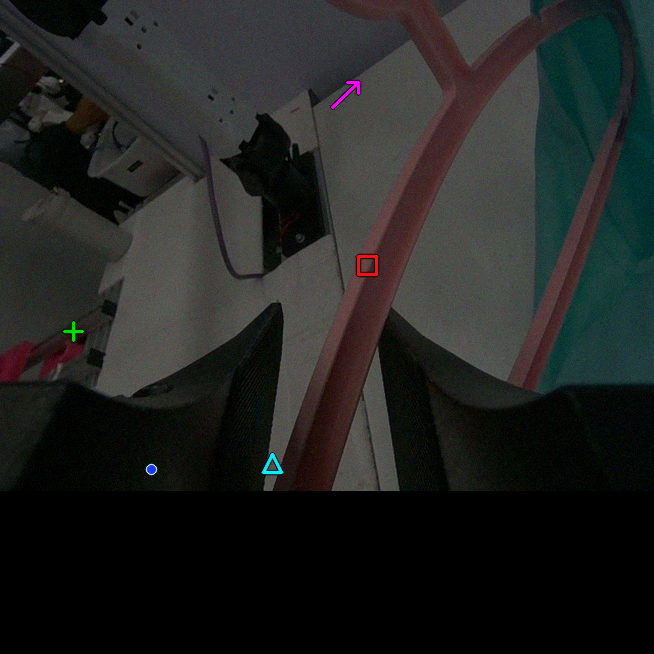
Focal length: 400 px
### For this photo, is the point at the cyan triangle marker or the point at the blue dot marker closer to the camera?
Looks like the point at the blue dot marker.

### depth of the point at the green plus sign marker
The depth is 824 millimeters.

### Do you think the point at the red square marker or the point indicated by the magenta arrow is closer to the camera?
I'd say the point at the red square marker.

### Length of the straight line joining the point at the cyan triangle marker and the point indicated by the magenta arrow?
I'd say 626 millimeters.

